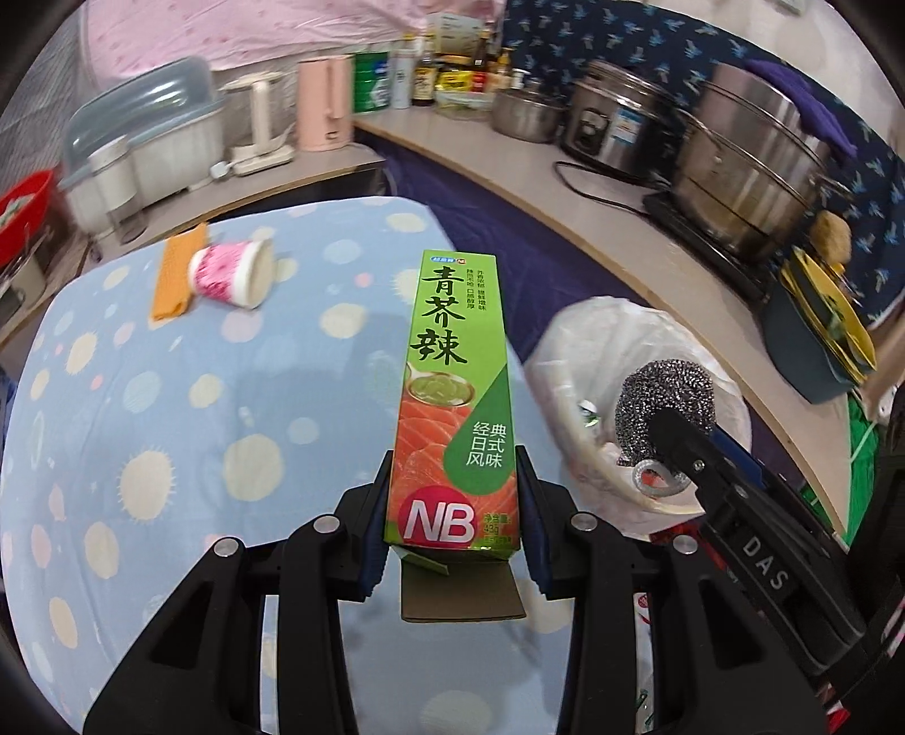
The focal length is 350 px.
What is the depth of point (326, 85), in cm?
53.0
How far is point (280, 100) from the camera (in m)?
0.571
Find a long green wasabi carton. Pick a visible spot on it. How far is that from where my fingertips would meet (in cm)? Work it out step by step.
Where the fingertips would meet: pixel (453, 457), depth ≈ 13.1 cm
Long green wasabi carton: pixel (456, 396), depth ≈ 11.6 cm
Ahead = object depth − fingertip depth = 11.6 − 13.1 = -1.5 cm
Right of the fingertips ≈ 0.1 cm
Down from the fingertips ≈ -2.5 cm
Distance = √(ahead² + right² + down²) = √((-1.5)² + 0.1² + (-2.5)²) = 2.9 cm
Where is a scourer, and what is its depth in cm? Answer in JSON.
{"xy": [665, 405], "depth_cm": 14.4}
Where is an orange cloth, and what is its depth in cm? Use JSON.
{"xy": [176, 272], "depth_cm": 30.2}
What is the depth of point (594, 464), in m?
0.247
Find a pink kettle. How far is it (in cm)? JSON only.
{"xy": [326, 105], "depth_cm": 57.4}
